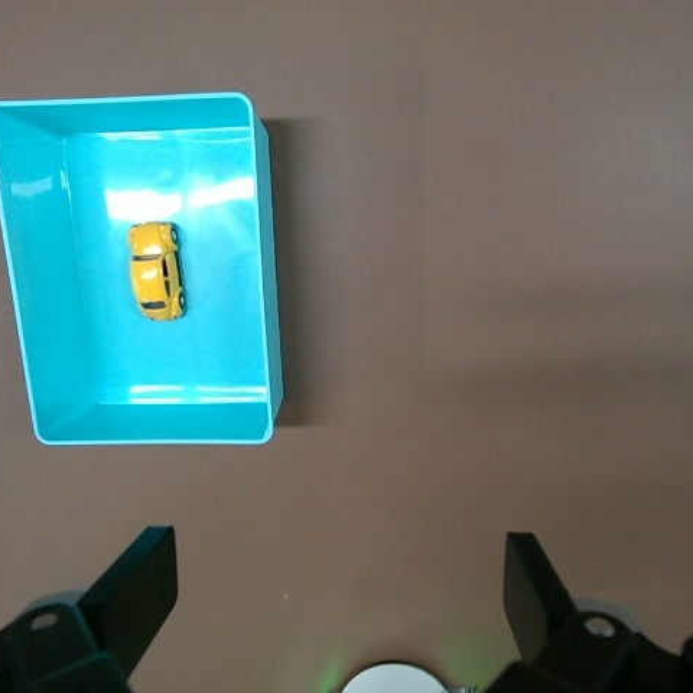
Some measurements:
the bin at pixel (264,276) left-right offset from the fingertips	left 9.7 centimeters
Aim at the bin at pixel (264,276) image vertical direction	up
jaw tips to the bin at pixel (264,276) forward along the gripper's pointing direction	37.8 centimeters
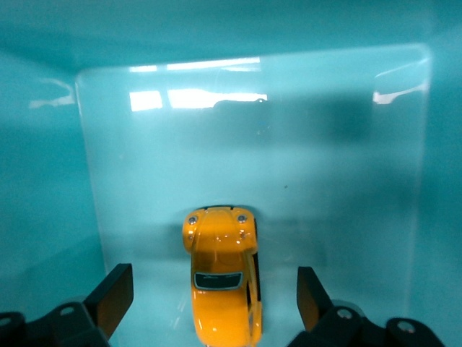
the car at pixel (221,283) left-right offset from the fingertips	right 0.4 centimeters
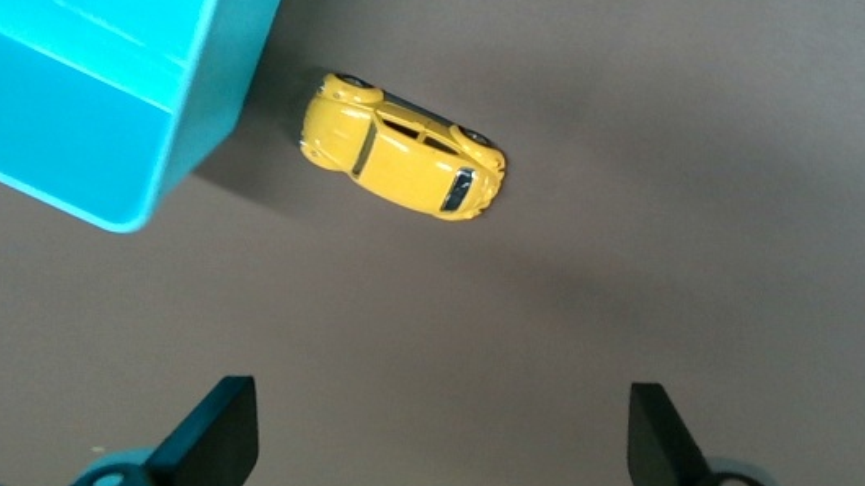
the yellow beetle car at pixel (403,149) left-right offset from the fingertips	left 2.8 centimeters
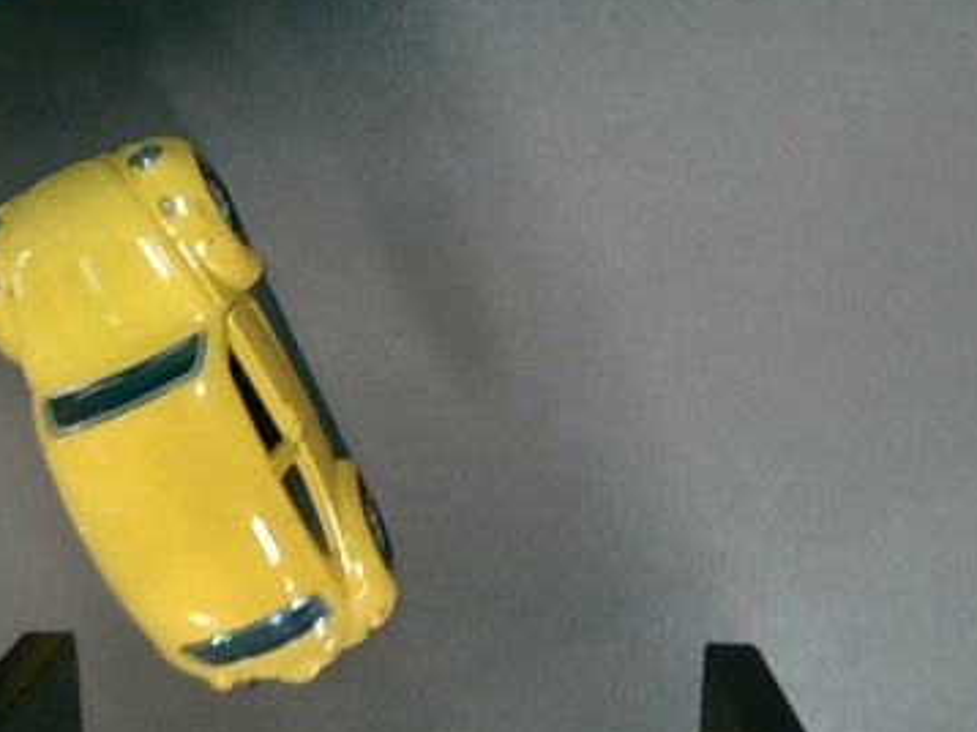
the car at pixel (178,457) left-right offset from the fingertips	left 3.6 centimeters
